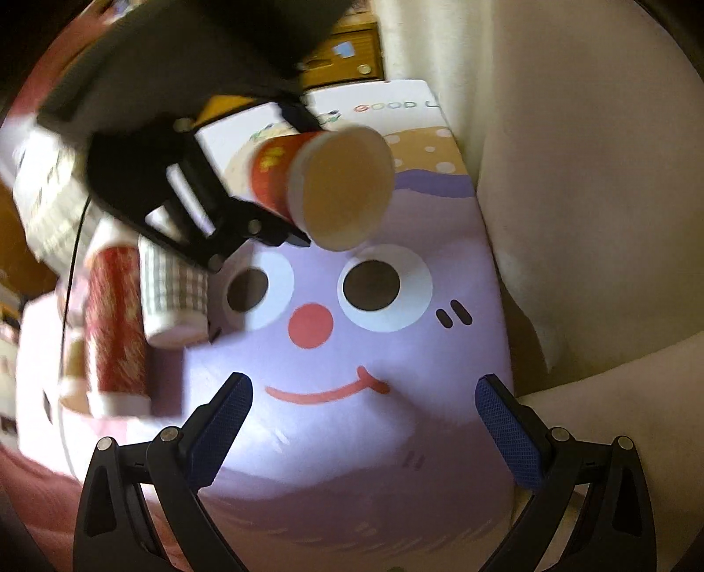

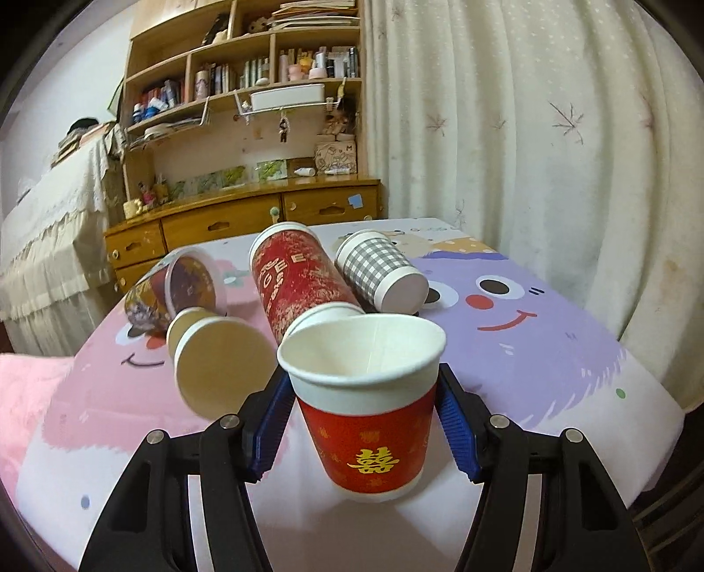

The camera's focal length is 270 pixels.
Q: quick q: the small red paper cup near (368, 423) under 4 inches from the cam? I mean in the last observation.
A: yep
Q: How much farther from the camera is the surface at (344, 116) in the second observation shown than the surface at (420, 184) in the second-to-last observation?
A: 39.5 inches
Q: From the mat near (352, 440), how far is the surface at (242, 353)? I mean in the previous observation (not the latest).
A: 3.4 inches
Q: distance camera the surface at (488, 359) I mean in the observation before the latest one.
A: 5.2 inches
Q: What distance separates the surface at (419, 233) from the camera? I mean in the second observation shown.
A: 22.0 inches
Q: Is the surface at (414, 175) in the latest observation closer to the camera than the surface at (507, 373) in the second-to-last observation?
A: nope
